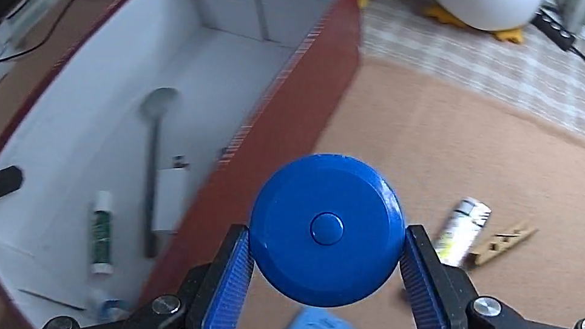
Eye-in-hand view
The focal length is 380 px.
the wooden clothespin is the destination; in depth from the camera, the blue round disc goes farther
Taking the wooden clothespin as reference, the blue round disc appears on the left side in the photo.
